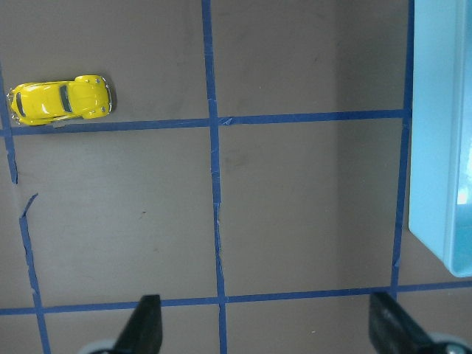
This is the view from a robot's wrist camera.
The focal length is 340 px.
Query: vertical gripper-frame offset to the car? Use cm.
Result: up: 11.3
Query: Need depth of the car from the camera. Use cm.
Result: 37.3
